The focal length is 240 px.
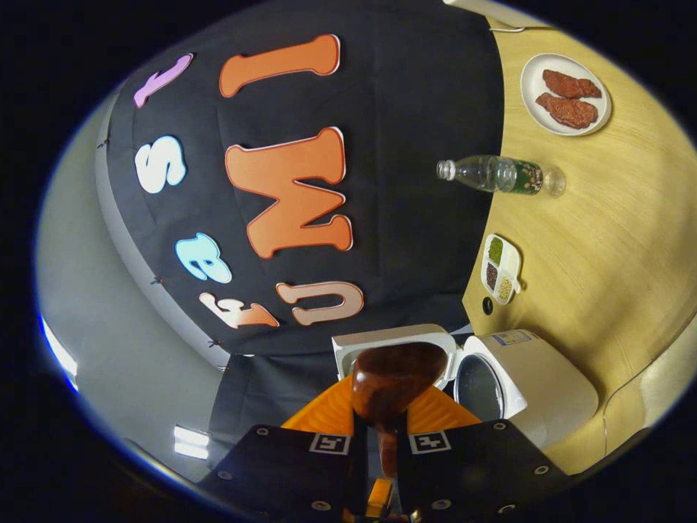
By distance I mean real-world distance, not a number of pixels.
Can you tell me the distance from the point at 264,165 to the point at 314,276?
1.305ft

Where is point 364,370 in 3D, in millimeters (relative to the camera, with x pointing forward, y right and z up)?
(78, 5, -46)

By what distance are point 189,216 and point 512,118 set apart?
88.5 centimetres

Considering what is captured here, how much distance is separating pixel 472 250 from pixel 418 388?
0.681 meters

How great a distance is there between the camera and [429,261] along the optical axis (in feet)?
2.234

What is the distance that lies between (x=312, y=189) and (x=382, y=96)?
0.297 meters

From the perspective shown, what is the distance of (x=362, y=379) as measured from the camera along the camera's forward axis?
0.078 meters

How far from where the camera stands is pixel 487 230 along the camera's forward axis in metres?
0.567

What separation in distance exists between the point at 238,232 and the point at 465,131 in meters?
0.656

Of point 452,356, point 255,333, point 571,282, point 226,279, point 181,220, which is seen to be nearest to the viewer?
point 571,282

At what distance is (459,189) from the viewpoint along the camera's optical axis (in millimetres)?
516

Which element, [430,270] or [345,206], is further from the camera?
[430,270]

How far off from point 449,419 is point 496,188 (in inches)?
12.76

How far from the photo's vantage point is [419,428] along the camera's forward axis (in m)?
0.071

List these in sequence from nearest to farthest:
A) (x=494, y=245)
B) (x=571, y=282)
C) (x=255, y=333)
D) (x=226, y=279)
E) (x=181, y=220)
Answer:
(x=571, y=282) → (x=494, y=245) → (x=181, y=220) → (x=226, y=279) → (x=255, y=333)

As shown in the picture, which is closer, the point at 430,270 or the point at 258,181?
the point at 258,181

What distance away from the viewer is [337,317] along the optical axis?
0.851 meters

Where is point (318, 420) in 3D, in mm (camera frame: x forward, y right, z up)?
(80, -16, -79)

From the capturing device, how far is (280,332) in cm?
91.2

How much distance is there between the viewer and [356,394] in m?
0.084

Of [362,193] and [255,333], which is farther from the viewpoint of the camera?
[255,333]

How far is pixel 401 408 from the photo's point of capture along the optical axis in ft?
0.255

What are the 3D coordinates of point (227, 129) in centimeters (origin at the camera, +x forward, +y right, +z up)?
(41.9, -30.4, 35.6)
